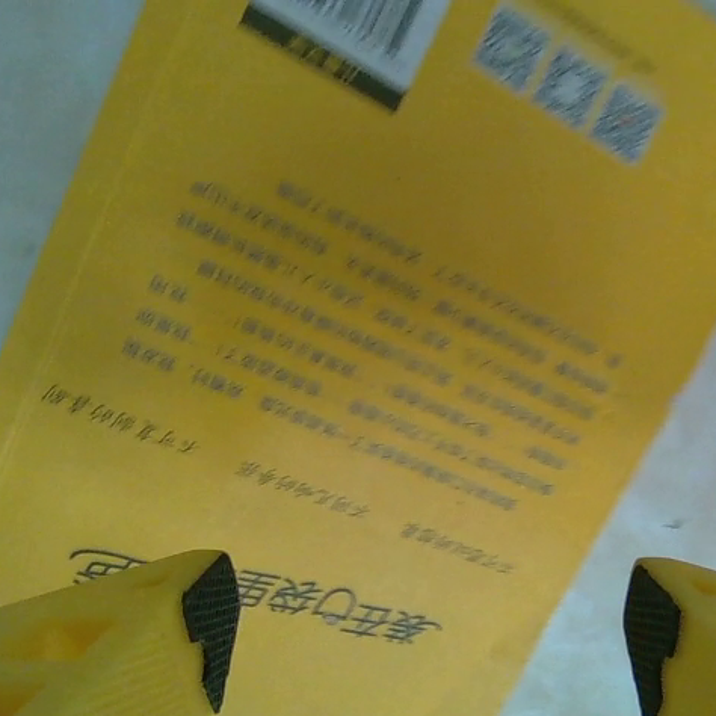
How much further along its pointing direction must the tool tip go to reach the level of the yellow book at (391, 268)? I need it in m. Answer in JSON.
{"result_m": 0.057}

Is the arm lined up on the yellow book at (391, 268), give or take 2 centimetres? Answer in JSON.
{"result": false}

